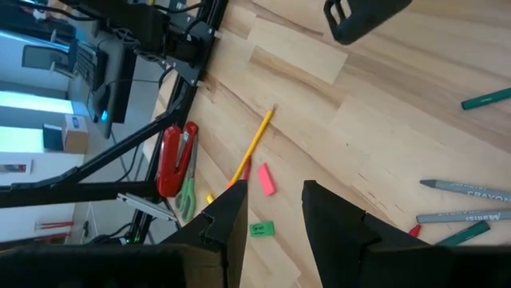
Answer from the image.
> Suppose a robot labels objects in order along a horizontal pass, and the red stapler gets an earlier label than the grey crayon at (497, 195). Did it start at the left or right?
left
> In a depth visualization where nearer surfaces are drawn brighter, which would appear darker, the red stapler or the grey crayon?
the red stapler
> Of the red stapler and the grey crayon, is the red stapler the one that isn't nearer the camera?
yes
> When shrinking the frame from the right edge only, which survives the crop longest, the red stapler or the grey crayon?
the red stapler
